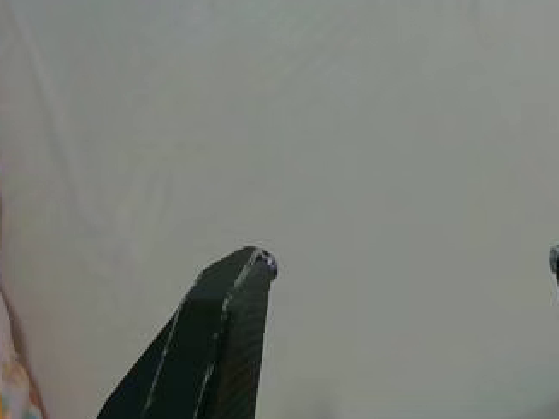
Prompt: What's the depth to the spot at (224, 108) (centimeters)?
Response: 43 centimetres

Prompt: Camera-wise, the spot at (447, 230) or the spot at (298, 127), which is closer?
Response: the spot at (447, 230)

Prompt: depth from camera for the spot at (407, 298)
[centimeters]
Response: 35 centimetres

